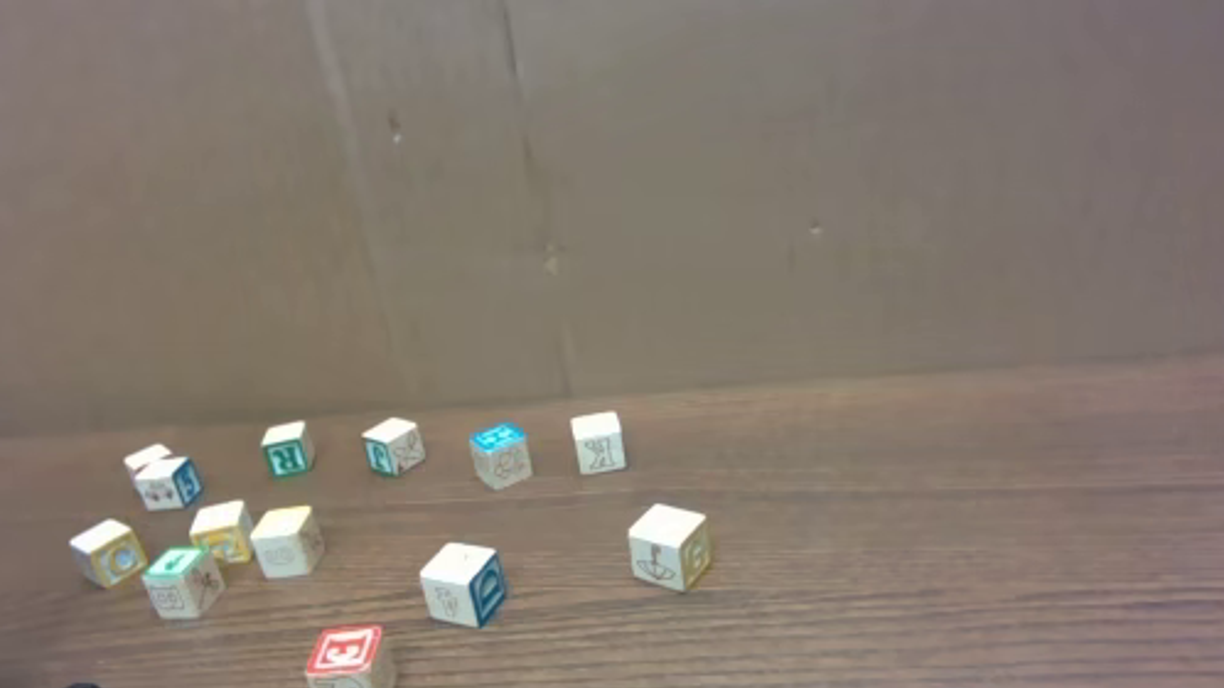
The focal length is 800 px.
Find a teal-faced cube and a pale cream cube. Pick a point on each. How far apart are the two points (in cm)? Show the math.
Teal-faced cube: pixel (502, 463), depth ≈ 53.0 cm
Pale cream cube: pixel (596, 428), depth ≈ 51.8 cm
Gap in the image plane ≈ 6.5 cm
Depth gap = 53.0 - 51.8 = 1.2 cm
Distance = √(gap in the image plane² + depth gap²) = √(6.5² + 1.2²) = 6.6 cm
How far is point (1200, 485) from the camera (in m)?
0.40
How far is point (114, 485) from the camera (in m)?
0.66
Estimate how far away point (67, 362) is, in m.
0.80
